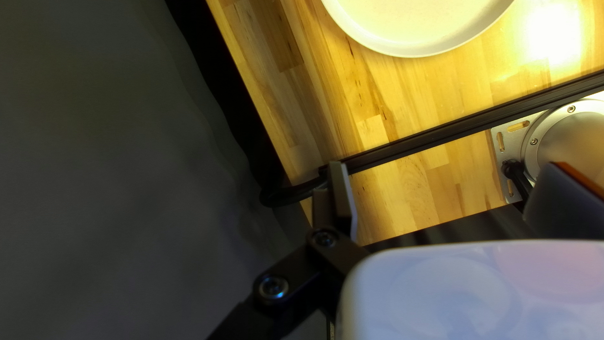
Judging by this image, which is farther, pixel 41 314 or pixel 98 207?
pixel 98 207

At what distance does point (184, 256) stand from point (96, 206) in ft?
0.399

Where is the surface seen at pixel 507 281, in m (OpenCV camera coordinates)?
(0.043, 0.022, 0.069)

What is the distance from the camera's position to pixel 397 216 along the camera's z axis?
51.7cm

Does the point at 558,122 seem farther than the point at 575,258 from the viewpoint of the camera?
Yes

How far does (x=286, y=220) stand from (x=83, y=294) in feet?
1.122

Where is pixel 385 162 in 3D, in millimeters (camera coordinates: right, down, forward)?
(117, -19, 470)

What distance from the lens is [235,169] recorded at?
22.28 inches

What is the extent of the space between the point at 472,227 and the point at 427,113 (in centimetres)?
20.1

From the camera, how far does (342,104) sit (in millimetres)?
450

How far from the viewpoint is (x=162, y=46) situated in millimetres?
489

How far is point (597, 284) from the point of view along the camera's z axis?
0.068 m

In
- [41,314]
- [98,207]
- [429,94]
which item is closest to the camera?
[41,314]

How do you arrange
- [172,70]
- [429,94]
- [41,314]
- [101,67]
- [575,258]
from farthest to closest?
[172,70] → [429,94] → [101,67] → [41,314] → [575,258]

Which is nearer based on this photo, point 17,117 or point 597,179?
point 17,117

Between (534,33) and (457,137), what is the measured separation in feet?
0.479

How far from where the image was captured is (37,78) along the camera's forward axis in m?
0.318

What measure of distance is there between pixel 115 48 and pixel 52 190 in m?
0.204

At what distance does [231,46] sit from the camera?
0.428 meters

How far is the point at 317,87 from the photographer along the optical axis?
1.452 ft

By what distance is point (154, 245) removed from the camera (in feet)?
1.248

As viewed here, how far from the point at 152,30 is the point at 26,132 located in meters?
0.253

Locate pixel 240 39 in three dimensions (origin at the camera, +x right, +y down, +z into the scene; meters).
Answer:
(-0.078, -0.172, 0.423)
